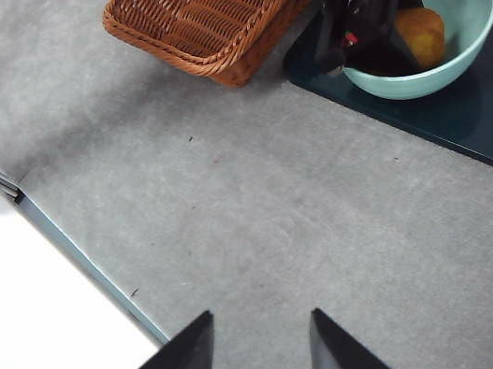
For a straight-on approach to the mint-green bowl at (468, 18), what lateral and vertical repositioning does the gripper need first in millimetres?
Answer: 162 mm to the right and 102 mm up in the gripper frame.
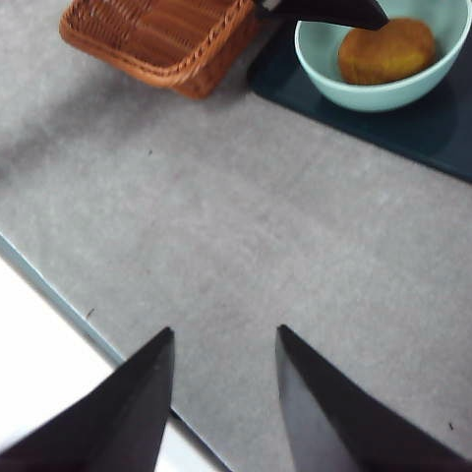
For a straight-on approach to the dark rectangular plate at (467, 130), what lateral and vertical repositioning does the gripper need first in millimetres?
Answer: 177 mm to the right and 26 mm up in the gripper frame.
